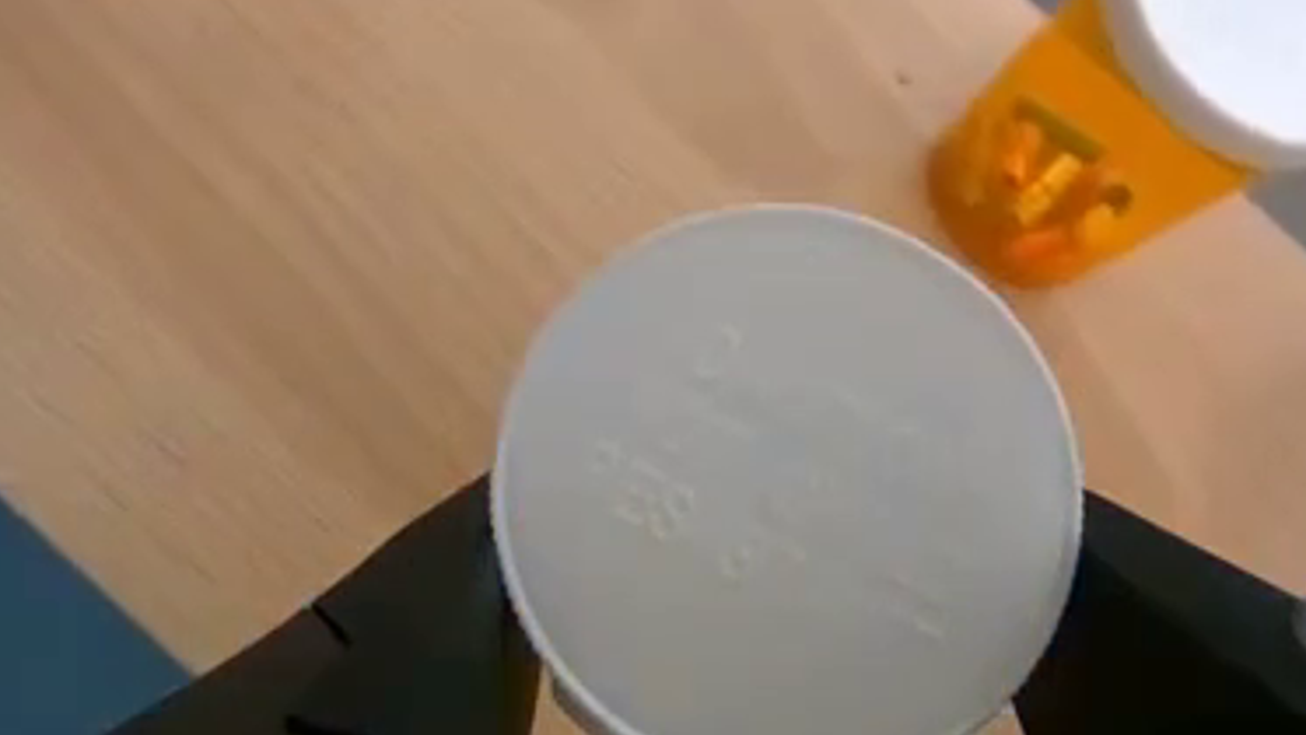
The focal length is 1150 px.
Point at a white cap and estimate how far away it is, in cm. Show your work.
Location: (789, 470)
Endpoints: (495, 500), (1080, 500)
Apparent span = 1080 − 495 = 585 px
Actual span ≈ 4.4 cm
Distance = focal length × actual span ÷ apparent span = 1150 × 4.4 ÷ 585 = 8.6 cm
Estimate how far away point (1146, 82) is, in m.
0.15
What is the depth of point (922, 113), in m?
0.22
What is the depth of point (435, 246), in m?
0.18
